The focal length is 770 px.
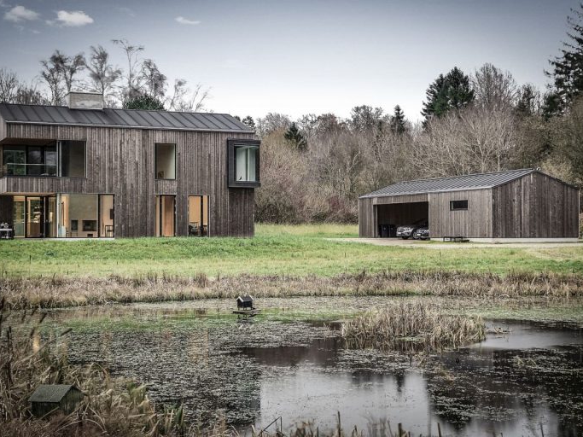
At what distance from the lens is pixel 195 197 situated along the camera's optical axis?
37.6m

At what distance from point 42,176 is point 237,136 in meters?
9.42

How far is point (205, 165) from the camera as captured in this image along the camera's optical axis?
37.1 metres

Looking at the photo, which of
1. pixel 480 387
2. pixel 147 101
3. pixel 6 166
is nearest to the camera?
pixel 480 387

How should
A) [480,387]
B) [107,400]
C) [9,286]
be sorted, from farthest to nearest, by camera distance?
[9,286]
[480,387]
[107,400]

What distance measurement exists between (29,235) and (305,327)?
26.5 meters

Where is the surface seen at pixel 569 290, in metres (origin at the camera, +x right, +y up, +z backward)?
(6.97, -1.81, -19.31)

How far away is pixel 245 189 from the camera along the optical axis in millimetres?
38028

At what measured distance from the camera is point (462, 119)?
6271cm

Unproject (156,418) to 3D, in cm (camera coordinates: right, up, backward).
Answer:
(-126, -187, -721)

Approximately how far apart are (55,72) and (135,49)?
19.0 ft

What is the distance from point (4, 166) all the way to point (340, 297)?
22446 millimetres

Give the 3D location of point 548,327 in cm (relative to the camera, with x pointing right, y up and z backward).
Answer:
(459, -194, -1377)

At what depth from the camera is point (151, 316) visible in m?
15.4

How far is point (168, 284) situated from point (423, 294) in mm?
6462

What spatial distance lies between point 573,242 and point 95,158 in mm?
22058

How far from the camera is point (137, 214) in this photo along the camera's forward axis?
117ft

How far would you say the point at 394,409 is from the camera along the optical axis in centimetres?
797

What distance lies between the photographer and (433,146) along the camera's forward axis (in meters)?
58.7

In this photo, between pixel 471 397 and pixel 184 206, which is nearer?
pixel 471 397

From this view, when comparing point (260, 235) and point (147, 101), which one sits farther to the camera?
point (147, 101)

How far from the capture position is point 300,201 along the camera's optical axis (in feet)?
179

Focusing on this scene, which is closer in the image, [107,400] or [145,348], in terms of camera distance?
[107,400]
